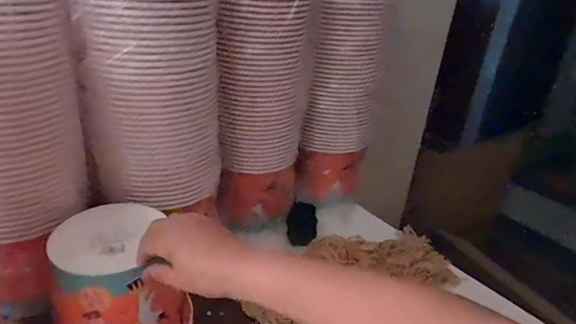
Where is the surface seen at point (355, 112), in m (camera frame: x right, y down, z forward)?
(0.122, -0.089, 0.745)

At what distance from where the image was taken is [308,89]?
70.6 centimetres

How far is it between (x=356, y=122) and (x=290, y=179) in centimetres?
16.2

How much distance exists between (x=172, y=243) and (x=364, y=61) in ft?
1.53

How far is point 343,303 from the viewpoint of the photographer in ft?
1.08

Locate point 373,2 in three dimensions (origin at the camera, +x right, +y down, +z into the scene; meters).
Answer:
(0.130, -0.245, 0.640)

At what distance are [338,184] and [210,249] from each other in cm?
43.7

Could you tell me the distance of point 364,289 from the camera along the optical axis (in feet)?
1.05

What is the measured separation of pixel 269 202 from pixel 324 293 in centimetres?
38.5

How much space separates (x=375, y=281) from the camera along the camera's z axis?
326 mm

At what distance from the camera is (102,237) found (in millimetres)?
462

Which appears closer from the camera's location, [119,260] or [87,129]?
[119,260]

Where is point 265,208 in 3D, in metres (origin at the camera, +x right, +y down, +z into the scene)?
(-0.040, 0.081, 0.712)

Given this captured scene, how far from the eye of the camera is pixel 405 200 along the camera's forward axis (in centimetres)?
86.7

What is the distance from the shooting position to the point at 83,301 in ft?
1.34

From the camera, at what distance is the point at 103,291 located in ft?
1.34

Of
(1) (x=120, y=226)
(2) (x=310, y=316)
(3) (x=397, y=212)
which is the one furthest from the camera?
(3) (x=397, y=212)

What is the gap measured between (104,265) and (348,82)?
484 mm

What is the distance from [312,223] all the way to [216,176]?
229 millimetres

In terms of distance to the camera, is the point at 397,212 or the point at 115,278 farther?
the point at 397,212

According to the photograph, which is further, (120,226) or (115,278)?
(120,226)

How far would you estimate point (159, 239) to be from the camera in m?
0.40

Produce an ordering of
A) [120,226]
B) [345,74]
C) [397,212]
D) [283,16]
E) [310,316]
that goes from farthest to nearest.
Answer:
[397,212]
[345,74]
[283,16]
[120,226]
[310,316]
